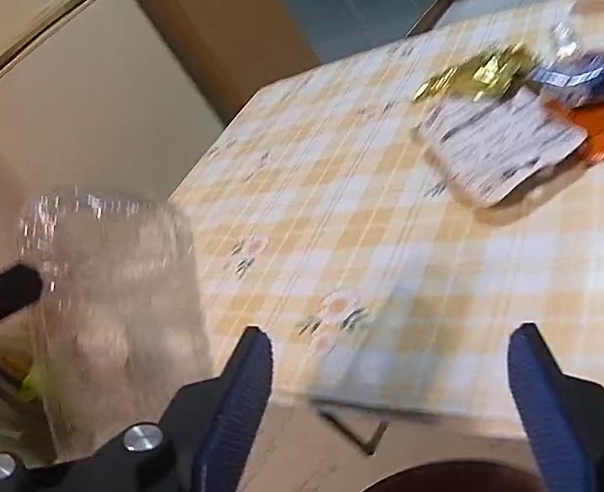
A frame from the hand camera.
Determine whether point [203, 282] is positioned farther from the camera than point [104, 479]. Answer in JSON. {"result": true}
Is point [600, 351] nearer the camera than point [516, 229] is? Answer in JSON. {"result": true}
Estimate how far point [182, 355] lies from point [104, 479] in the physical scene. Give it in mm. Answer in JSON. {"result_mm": 126}
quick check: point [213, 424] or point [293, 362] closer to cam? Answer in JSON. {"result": "point [213, 424]"}
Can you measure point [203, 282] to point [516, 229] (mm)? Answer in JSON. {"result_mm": 351}
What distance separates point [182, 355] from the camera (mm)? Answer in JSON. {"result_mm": 201}
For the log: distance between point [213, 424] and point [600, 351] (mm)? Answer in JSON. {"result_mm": 258}
